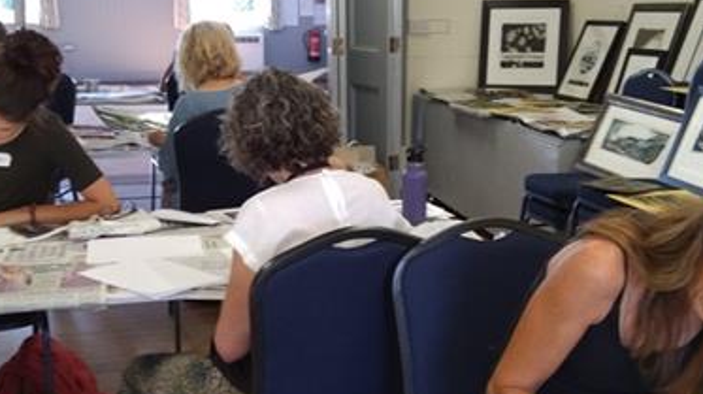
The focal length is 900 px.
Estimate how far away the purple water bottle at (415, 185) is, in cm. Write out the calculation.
Edge pixels: (412, 146), (415, 225)
Real size ≈ 22.5 cm
Apparent size = sqrt((415 - 412)^2 + (225 - 146)^2) = 79 px
Depth = focal length * real size / apparent size = 900 * 22.5 / 79 = 256.3 cm
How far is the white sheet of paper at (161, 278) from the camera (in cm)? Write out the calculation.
Edge pixels: (81, 275), (224, 275)
Real size ≈ 32.7 cm
Apparent size = 224 - 81 = 143 px
Depth = focal length * real size / apparent size = 900 * 32.7 / 143 = 205.8 cm
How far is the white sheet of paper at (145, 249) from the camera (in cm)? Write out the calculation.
Edge pixels: (85, 252), (203, 241)
Real size ≈ 30.0 cm
Apparent size = sqrt((203 - 85)^2 + (252 - 241)^2) = 119 px
Depth = focal length * real size / apparent size = 900 * 30.0 / 119 = 226.9 cm
